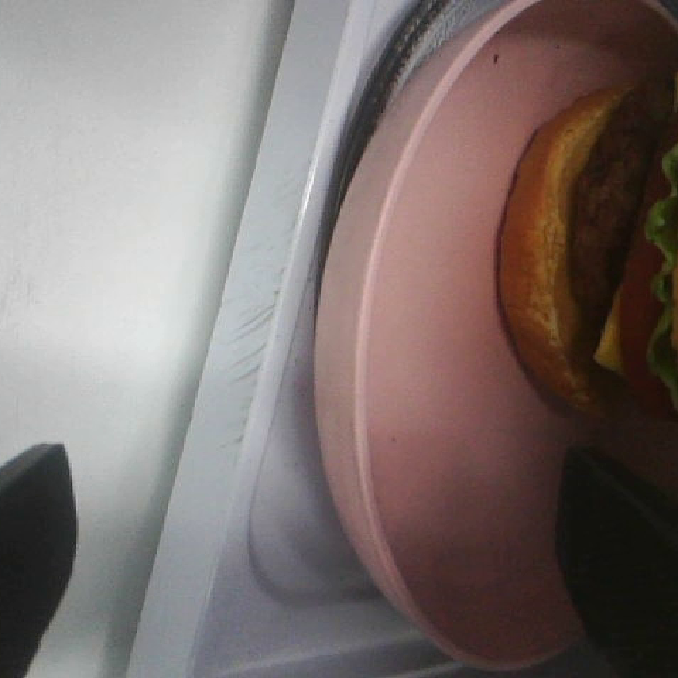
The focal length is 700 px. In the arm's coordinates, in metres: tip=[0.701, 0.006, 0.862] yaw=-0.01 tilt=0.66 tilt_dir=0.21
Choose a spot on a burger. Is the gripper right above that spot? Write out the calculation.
Burger: pixel (633, 274)
Spot straight below the gripper: (85, 350)
Error right in the picture ≈ 0.114 m
Error up in the picture ≈ 0.026 m
Picture right, in the arm's axes = (cos(yaw), sin(yaw)) = (cos(-0.01), sin(-0.01)) = (1.000, -0.010)
Picture up, in the arm's axes = (-sin(yaw), cos(yaw)) = (0.010, 1.000)
Move = error right × picture right + error up × picture up = 0.114 × (1.000, -0.010) + 0.026 × (0.010, 1.000) = (0.114, 0.025) m
Target = tip + move = (0.701, 0.006) + (0.114, 0.025) = (0.815, 0.031) m
Length of the move = √(0.114² + 0.025²) = 0.117 m
Lined up (within 0.02 m)? 0.117 ≥ 0.02, so no
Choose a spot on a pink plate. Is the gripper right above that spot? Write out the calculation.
Pink plate: pixel (445, 445)
Spot straight below the gripper: (85, 350)
Error right in the picture ≈ 0.096 m
Error up in the picture ≈ -0.035 m
Picture right, in the arm's axes = (cos(yaw), sin(yaw)) = (cos(-0.01), sin(-0.01)) = (1.000, -0.010)
Picture up, in the arm's axes = (-sin(yaw), cos(yaw)) = (0.010, 1.000)
Move = error right × picture right + error up × picture up = 0.096 × (1.000, -0.010) + (-0.035) × (0.010, 1.000) = (0.096, -0.036) m
Target = tip + move = (0.701, 0.006) + (0.096, -0.036) = (0.797, -0.030) m
Length of the move = √(0.096² + (-0.036)²) = 0.103 m
Lined up (within 0.02 m)? 0.103 ≥ 0.02, so no
